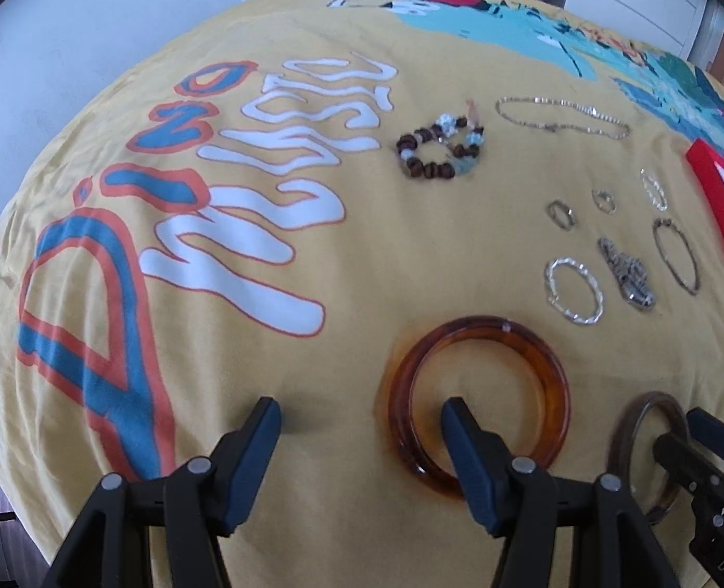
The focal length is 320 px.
What's the depth of the yellow cloth at (313,411) in this frame? Report lengths in mm.
About 114 millimetres
Could you estimate how far the point at (502,501) is from the camera? Report lengths in mm.
About 60 millimetres
Say the depth of the point at (226,371). Report lengths in mm.
About 118 millimetres
Give me the range from the camera to the point at (304,407). Report lengths in mm.
About 114 millimetres
